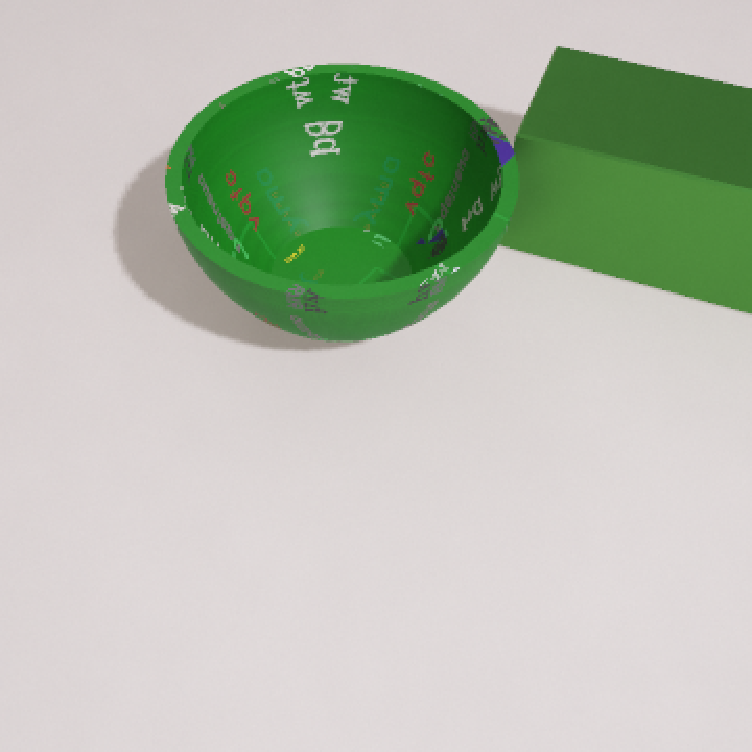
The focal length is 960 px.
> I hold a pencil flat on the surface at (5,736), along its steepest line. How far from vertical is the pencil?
90 deg
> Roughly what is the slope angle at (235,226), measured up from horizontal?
56 deg
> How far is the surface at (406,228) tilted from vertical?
40 deg
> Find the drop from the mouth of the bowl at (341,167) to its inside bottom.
4.2 cm
